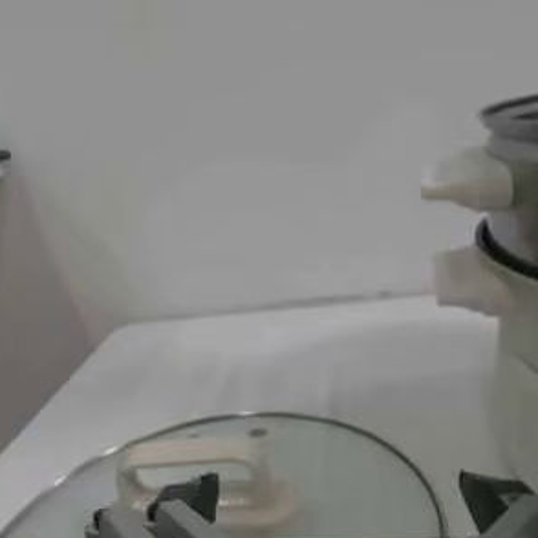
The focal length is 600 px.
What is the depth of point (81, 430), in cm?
51.0
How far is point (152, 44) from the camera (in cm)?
61.6
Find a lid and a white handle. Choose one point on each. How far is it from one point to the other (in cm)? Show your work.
Lid: pixel (317, 482), depth: about 40.1 cm
White handle: pixel (469, 182), depth: about 30.6 cm
Offset across the image: about 19.0 cm
Depth offset = 40.1 - 30.6 = 9.5 cm
Total distance = sqrt(offset across the image^2 + depth offset^2) = sqrt(19.0^2 + 9.5^2) = 21.2 cm
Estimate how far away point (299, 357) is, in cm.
58.7
